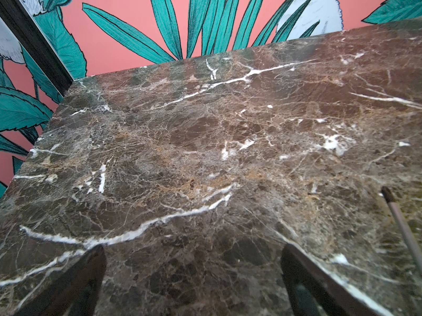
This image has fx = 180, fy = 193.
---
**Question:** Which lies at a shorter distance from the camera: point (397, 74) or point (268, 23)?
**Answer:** Point (397, 74).

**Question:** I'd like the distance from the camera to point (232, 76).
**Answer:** 30.2 cm.

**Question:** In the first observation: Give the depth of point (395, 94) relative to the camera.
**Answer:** 24.2 cm.

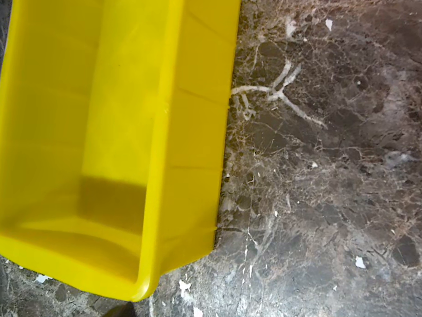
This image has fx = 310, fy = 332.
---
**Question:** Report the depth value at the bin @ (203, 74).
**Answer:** 21.1 cm.

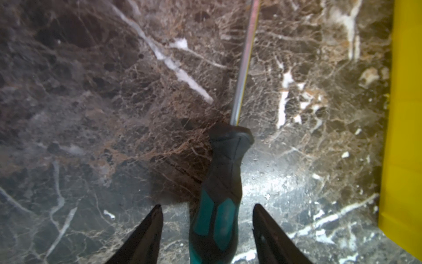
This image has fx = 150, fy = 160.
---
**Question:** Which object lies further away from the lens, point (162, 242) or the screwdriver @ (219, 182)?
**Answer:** Point (162, 242).

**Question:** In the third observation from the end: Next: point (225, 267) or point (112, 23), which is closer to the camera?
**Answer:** Point (225, 267).

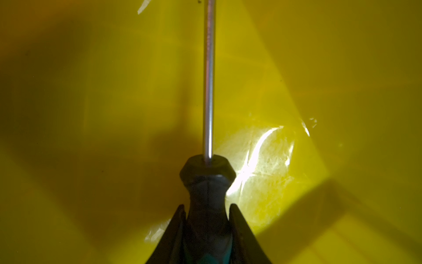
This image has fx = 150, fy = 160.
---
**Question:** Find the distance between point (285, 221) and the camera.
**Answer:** 11.3 cm.

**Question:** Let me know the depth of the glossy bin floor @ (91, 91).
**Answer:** 8.0 cm.

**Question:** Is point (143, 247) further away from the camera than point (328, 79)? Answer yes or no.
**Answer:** Yes.

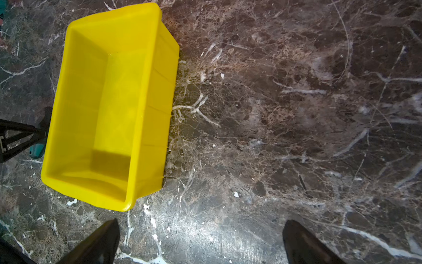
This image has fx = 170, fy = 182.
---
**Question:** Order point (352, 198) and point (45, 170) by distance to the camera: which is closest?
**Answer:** Point (352, 198).

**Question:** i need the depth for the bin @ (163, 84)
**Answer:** 22.1 cm.

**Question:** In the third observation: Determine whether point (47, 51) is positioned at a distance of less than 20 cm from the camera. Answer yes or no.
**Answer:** Yes.

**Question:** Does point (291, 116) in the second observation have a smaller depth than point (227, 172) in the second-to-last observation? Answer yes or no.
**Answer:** No.

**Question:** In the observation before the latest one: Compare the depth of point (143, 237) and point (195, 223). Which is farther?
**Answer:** Point (143, 237).

